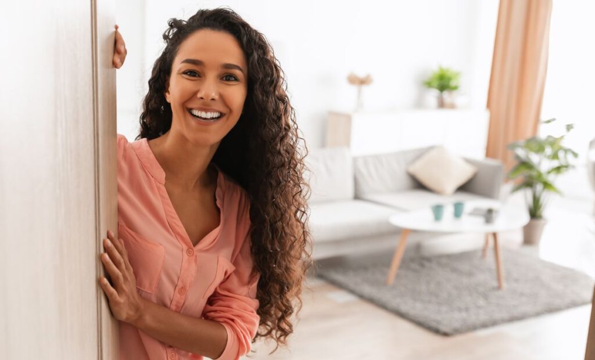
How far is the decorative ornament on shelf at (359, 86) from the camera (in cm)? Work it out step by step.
Endpoints: (349, 73), (361, 110)
Physical size ≈ 36.9 cm
Size in pixels = √((361 − 349)² + (110 − 73)²) = 39 px
Focal length ≈ 680 px
Depth = focal length × physical size / size in pixels = 680 × 36.9 / 39 = 643.4 cm
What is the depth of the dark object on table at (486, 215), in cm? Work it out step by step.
Endpoints: (473, 208), (495, 219)
Physical size ≈ 16.1 cm
Size in pixels = √((495 − 473)² + (219 − 208)²) = 25 px
Depth = focal length × physical size / size in pixels = 680 × 16.1 / 25 = 437.9 cm
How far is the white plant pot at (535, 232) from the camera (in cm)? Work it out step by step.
Endpoints: (536, 218), (527, 245)
Physical size ≈ 22.5 cm
Size in pixels = √((536 − 527)² + (245 − 218)²) = 28 px
Depth = focal length × physical size / size in pixels = 680 × 22.5 / 28 = 546.4 cm
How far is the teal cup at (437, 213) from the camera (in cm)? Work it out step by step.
Endpoints: (437, 203), (437, 221)
Physical size ≈ 11.4 cm
Size in pixels = 221 − 203 = 18 px
Depth = focal length × physical size / size in pixels = 680 × 11.4 / 18 = 430.7 cm
